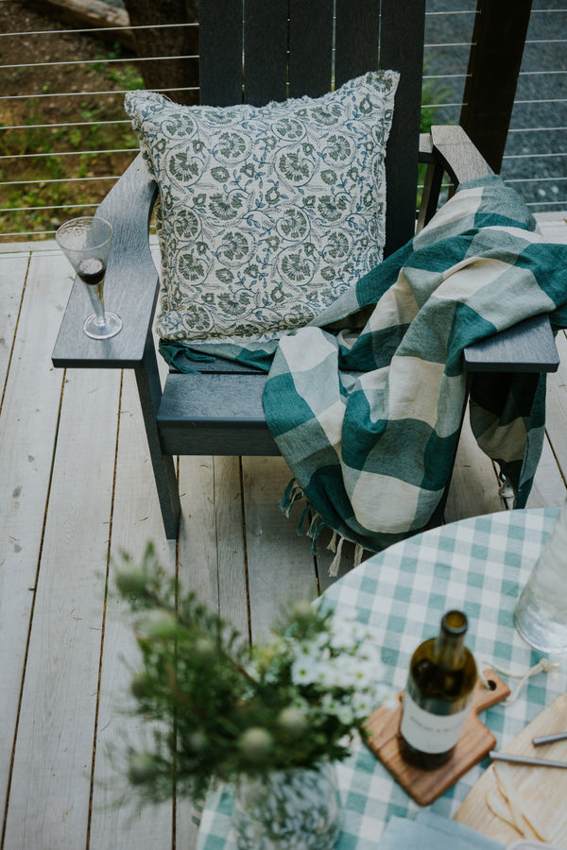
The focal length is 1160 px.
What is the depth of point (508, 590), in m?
1.858
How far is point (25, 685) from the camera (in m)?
2.388
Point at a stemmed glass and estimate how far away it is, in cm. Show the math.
Position in the image: (91, 267)
Opposite edges: (80, 217), (105, 338)
Size in pixels = sqrt((105 - 80)^2 + (338 - 217)^2) = 124 px
Real size ≈ 23.9 cm
Distance = focal length * real size / size in pixels = 1160 * 23.9 / 124 = 223.6 cm
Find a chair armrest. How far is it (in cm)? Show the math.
Position in the image: (522, 335)
Opposite edges: (444, 127), (524, 371)
Size in pixels = sqrt((524 - 444)^2 + (371 - 127)^2) = 257 px
Real size ≈ 47.9 cm
Distance = focal length * real size / size in pixels = 1160 * 47.9 / 257 = 216.2 cm
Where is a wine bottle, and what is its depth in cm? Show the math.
Position in the image: (438, 694)
Opposite edges: (420, 766), (456, 611)
Size in pixels = sqrt((456 - 420)^2 + (766 - 611)^2) = 159 px
Real size ≈ 21.3 cm
Distance = focal length * real size / size in pixels = 1160 * 21.3 / 159 = 155.4 cm
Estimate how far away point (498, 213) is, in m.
2.394
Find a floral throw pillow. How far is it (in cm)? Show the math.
Position in the image: (265, 205)
Opposite edges: (157, 330), (389, 71)
Size in pixels = sqrt((389 - 157)^2 + (330 - 71)^2) = 348 px
Real size ≈ 75.4 cm
Distance = focal length * real size / size in pixels = 1160 * 75.4 / 348 = 251.3 cm
